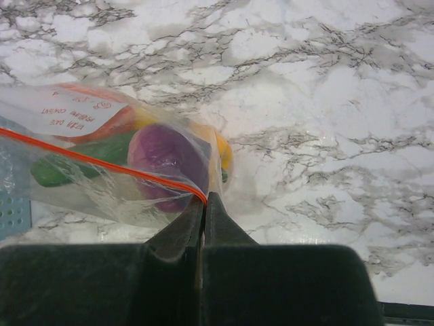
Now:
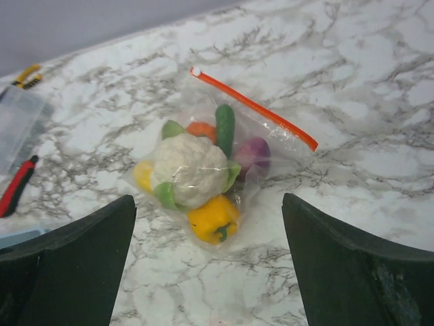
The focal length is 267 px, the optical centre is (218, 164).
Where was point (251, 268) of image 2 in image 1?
[268, 154]
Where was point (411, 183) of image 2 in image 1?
out of view
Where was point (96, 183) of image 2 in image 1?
[54, 31]
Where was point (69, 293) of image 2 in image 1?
on the gripper
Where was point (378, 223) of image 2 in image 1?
[415, 114]
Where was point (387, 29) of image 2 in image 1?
out of view
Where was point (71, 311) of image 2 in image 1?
on the gripper
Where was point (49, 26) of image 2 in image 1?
out of view
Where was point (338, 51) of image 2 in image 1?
out of view
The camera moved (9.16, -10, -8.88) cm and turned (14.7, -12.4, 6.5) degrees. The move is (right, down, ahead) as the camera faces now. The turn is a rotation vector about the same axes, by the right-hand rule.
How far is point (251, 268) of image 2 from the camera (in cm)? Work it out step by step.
In image 1: (268, 154)
Lens distortion: small
With the camera's turn undone = (268, 154) rotated by (-14.7, 12.4, -6.5) degrees = (336, 216)
Parallax in x = 336 - 251 = 85 px
Pixels from centre = 336 - 218 = 118 px
Depth = (focal length × move right - pixels from centre × move ahead) / parallax = (267 × 9.16 - 118 × (-8.88)) / 85 = (2445.72 - (-1047.84)) / 85 = 3493.56 / 85 = 41.1 cm
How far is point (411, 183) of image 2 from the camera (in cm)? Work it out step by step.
In image 1: out of view, so can't triangulate
Estimated depth ≈ 37.6 cm
